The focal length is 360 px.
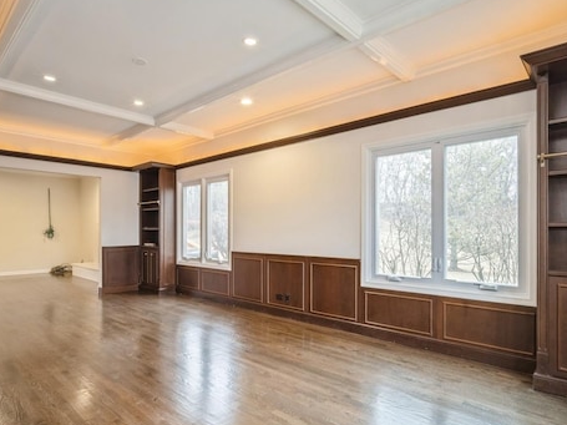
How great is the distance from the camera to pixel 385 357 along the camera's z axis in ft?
12.2

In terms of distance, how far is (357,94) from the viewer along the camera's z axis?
463 centimetres

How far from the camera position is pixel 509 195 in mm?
3575

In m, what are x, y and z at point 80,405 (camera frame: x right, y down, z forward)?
(-1.50, 1.42, 2.50)

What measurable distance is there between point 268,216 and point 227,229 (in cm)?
107

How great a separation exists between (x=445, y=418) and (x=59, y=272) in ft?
34.8

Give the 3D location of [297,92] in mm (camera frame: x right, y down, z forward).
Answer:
(163, -1552, 4814)

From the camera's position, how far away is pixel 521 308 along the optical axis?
11.3 ft

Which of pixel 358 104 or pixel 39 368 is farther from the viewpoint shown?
pixel 358 104

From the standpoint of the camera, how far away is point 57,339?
4.02 metres

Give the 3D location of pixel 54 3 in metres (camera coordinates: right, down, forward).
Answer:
(-1.77, -1.61, 2.76)

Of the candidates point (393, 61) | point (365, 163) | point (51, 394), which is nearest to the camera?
point (51, 394)

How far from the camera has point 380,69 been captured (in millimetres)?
4053

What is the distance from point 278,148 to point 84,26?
3.09 m

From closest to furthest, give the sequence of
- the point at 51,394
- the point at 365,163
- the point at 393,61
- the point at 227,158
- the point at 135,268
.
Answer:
the point at 51,394
the point at 393,61
the point at 365,163
the point at 227,158
the point at 135,268

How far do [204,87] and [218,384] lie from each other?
3.41m

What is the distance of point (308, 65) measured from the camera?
153 inches

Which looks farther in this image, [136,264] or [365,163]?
[136,264]

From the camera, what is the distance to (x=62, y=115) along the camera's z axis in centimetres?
547

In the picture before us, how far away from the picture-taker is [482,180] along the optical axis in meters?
3.75

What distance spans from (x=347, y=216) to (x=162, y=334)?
2.78 meters

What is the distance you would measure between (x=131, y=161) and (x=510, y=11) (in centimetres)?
706

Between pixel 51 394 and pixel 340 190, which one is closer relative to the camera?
pixel 51 394
